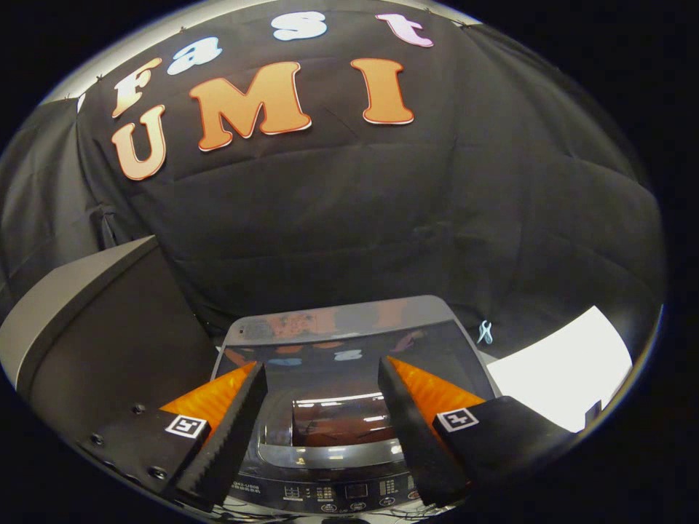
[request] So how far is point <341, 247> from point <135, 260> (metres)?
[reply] 0.650
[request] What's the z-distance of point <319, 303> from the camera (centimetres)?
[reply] 88.8
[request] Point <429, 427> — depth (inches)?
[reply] 2.7
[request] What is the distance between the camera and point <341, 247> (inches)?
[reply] 30.9
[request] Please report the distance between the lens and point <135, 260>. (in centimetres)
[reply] 16.9
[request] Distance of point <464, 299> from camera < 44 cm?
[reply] No
